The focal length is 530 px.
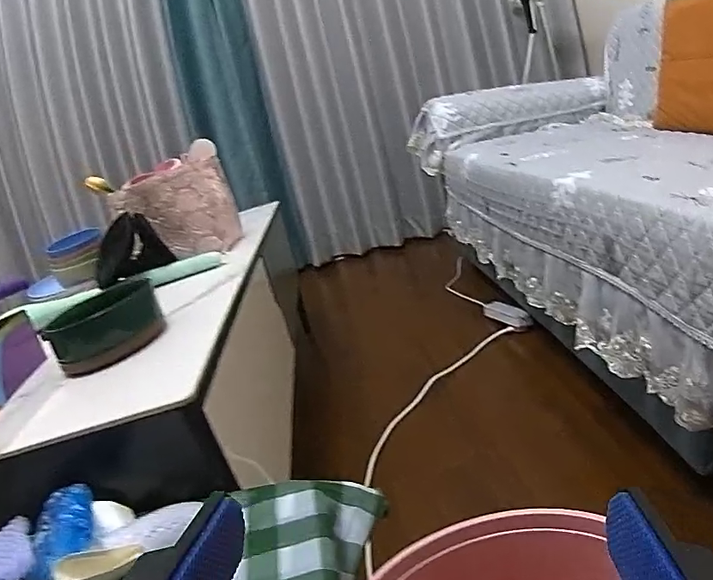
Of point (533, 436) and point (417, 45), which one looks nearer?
point (533, 436)

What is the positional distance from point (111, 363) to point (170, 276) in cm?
32.6

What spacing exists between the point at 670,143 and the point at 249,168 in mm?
1590

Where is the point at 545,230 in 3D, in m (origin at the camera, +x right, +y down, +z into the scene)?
(0.343, -0.115, 0.927)

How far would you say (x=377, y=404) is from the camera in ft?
3.660

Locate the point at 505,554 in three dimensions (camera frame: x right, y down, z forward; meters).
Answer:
(0.112, 0.203, 0.359)

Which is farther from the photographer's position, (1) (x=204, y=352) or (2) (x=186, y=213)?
(2) (x=186, y=213)

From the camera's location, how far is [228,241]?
0.960 meters

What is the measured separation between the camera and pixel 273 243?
1177 mm

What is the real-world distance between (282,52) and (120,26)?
73.3cm

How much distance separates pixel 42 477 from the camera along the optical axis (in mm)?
401

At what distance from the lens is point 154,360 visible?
49.8cm

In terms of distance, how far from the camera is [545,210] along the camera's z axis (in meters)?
0.910

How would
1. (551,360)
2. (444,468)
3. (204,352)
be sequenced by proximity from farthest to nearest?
1. (551,360)
2. (444,468)
3. (204,352)

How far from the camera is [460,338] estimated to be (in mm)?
1303

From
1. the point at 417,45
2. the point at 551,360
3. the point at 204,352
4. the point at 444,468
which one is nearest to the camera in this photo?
the point at 204,352

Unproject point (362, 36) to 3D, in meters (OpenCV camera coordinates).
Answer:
(-0.004, -1.071, 2.047)

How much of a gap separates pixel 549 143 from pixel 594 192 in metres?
0.631

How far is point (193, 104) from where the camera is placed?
2020mm

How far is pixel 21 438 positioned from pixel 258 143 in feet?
6.133

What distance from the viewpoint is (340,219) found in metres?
2.285

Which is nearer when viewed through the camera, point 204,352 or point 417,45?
point 204,352

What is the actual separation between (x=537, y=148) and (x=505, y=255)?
30.0 centimetres
